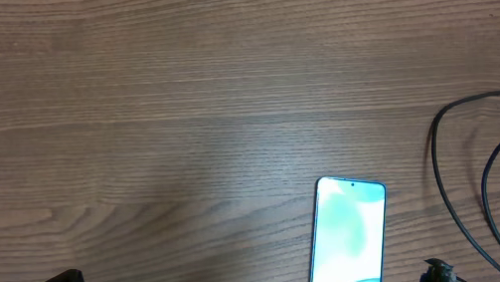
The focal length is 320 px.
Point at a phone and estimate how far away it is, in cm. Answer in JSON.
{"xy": [347, 253], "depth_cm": 34.1}
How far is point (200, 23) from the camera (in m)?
0.369
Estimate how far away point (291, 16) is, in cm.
37.5
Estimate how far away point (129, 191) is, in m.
0.345
